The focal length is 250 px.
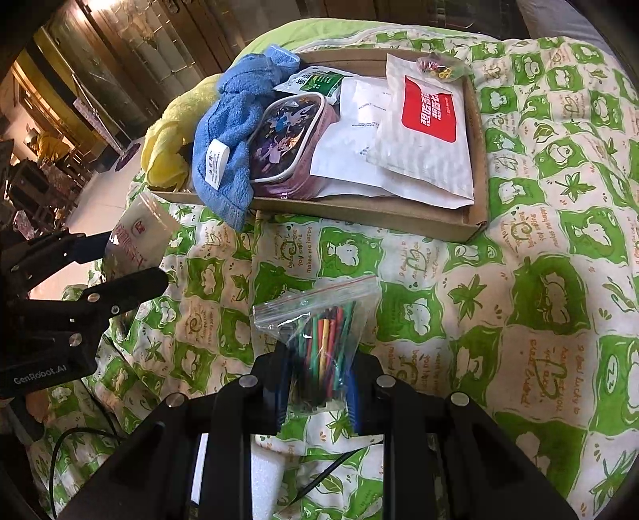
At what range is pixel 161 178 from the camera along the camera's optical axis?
0.186 metres

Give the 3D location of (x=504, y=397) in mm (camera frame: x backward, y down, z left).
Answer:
(-64, 50, -73)

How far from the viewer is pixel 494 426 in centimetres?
4.7

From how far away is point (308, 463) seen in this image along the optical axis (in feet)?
0.414

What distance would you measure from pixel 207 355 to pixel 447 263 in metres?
0.181

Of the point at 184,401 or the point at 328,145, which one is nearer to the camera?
the point at 184,401

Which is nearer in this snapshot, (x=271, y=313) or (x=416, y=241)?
(x=271, y=313)

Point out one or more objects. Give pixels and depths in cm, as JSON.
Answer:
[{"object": "tray", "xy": [360, 216], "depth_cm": 15.8}, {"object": "quilt", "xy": [479, 304], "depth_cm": 10.1}]

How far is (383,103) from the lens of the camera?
153 mm

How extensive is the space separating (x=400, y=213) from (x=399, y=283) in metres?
0.043

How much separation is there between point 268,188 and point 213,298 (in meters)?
0.094

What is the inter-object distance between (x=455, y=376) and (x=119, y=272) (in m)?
0.197

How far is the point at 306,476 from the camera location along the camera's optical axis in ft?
0.407

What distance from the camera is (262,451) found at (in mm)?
119

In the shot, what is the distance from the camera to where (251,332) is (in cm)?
15.9

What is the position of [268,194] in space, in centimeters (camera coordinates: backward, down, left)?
(-16.7, -5.2, 3.5)

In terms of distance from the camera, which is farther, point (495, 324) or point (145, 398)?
point (145, 398)

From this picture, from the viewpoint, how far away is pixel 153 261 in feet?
0.380
